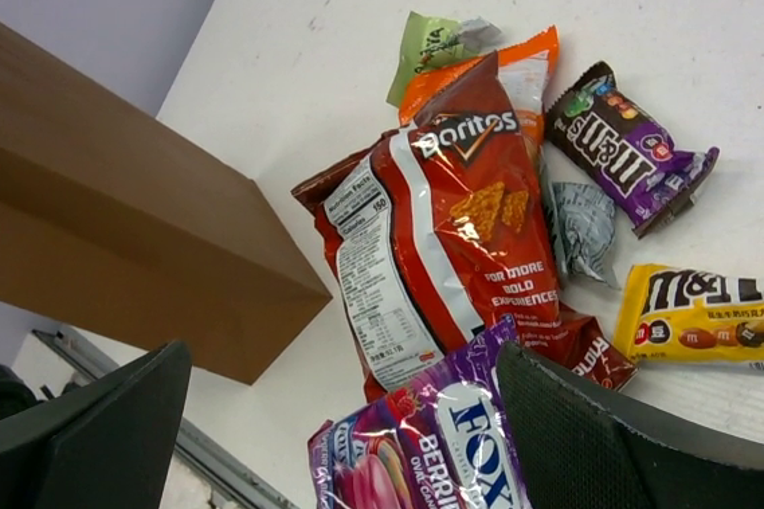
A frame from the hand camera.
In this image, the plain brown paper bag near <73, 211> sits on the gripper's left.
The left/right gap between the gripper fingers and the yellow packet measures 165 millimeters right.
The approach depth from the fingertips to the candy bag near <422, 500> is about 11 millimeters.
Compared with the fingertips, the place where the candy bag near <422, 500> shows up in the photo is lower.
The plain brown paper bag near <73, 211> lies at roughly 314 millimeters from the camera.
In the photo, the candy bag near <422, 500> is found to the right of the gripper.
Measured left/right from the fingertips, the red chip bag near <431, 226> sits 51 millimeters right.
